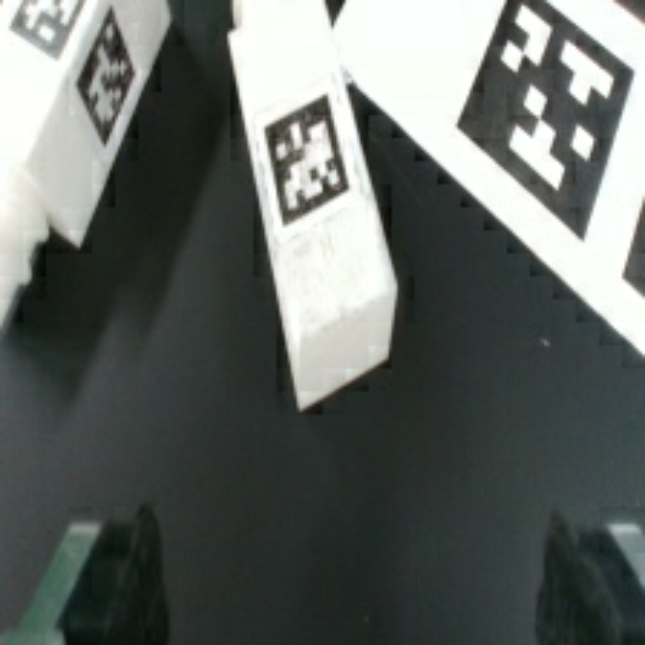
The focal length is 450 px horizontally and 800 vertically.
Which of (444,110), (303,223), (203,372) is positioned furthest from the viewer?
(444,110)

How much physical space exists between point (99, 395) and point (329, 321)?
80 mm

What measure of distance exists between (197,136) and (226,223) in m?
0.02

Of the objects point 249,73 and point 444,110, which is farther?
point 444,110

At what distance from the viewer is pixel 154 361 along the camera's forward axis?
0.15m

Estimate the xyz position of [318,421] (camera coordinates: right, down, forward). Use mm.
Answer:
(-3, 19, 143)

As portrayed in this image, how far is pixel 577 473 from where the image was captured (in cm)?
13.7

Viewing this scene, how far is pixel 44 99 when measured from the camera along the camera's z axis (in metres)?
0.14

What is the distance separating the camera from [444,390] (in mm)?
144

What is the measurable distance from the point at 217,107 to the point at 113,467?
3.17 inches

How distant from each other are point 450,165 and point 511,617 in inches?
3.37

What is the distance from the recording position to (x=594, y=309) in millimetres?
148

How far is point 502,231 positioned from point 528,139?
0.02m

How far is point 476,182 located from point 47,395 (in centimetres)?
15.0

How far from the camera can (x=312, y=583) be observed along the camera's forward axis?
0.13 m

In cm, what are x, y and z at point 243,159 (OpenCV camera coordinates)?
(-3.1, -3.2, 16.6)

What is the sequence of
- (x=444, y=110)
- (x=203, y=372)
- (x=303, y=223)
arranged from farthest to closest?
(x=444, y=110) → (x=203, y=372) → (x=303, y=223)

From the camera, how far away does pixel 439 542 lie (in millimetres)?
133

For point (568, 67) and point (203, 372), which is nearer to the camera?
point (203, 372)

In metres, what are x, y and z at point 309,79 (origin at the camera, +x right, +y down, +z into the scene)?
(-0.005, -0.040, 0.137)

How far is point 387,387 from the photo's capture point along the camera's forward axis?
5.70 inches

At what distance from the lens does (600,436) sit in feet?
0.46
